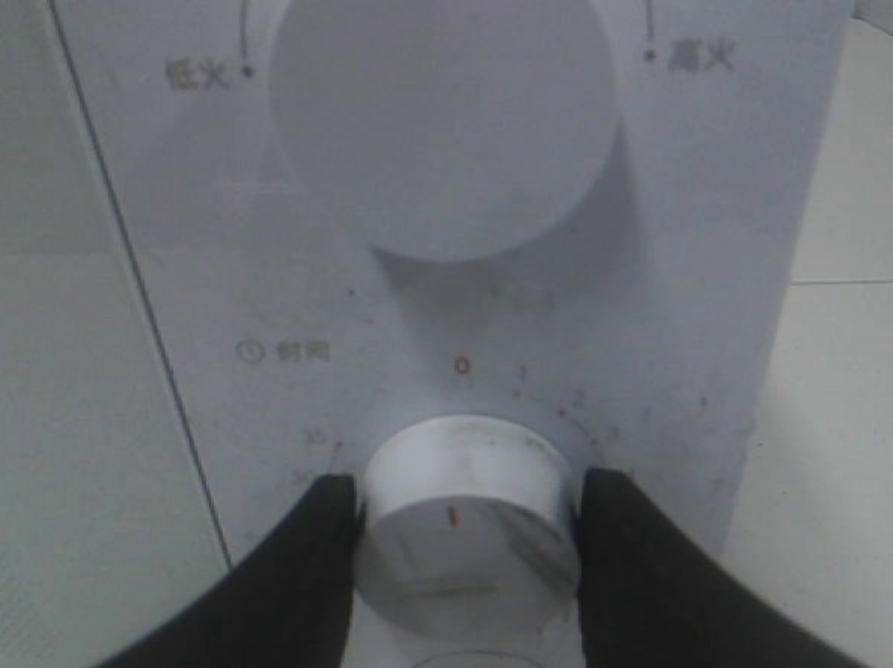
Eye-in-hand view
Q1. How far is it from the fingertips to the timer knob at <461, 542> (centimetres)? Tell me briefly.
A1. The distance from the fingertips to the timer knob at <461, 542> is 0.9 centimetres.

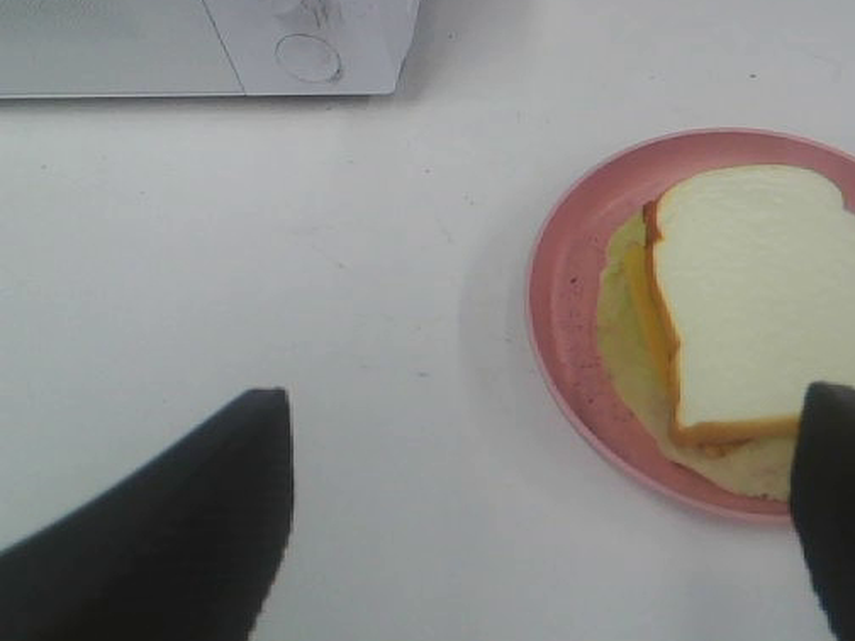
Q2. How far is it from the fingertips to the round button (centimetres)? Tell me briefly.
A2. The distance from the fingertips to the round button is 41.3 centimetres.

